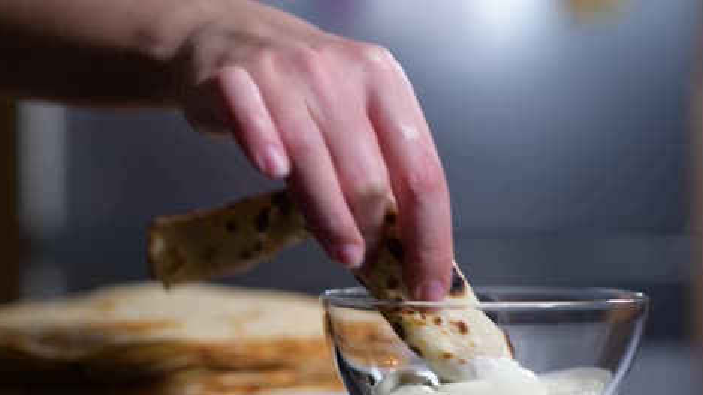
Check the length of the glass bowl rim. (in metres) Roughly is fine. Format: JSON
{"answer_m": 0.12}
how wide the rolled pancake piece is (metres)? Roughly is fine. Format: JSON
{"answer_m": 0.03}
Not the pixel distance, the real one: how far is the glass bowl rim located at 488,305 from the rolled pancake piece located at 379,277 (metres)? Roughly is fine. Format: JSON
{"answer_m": 0.06}
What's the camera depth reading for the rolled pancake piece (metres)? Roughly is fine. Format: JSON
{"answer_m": 0.69}
